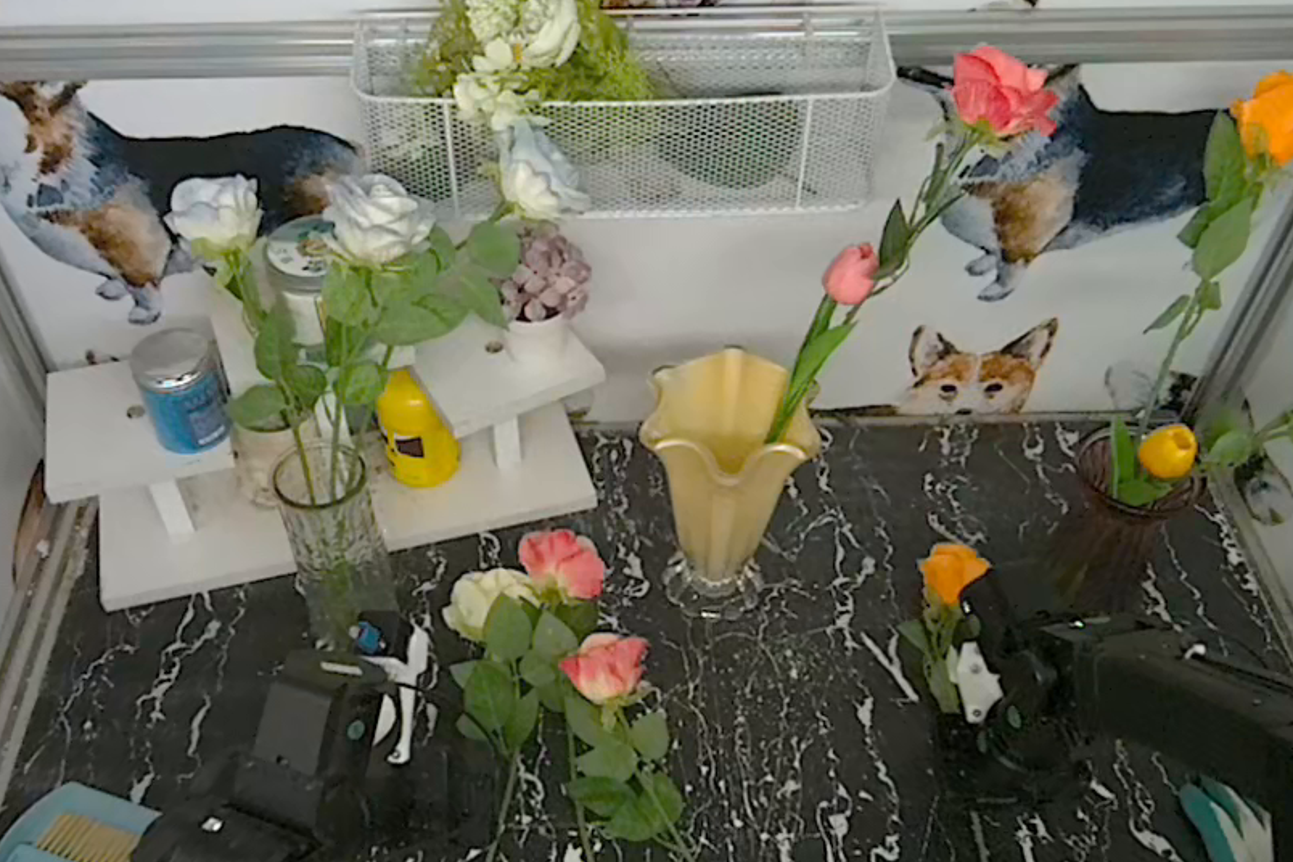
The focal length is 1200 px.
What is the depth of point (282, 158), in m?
1.044
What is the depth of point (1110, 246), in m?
1.127
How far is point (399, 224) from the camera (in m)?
0.814
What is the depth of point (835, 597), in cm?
110.6
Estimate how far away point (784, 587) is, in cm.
111.3
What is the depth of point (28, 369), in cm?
116.9
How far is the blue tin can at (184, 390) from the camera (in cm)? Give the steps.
Physical size ≈ 11.0 cm
Opposite edges: (165, 325), (203, 455)
Size in the image = √((203 − 165)² + (455 − 325)²) = 135 px
Distance from the camera = focal length × physical size / size in the image = 1200 × 11.0 / 135 = 97.8 cm
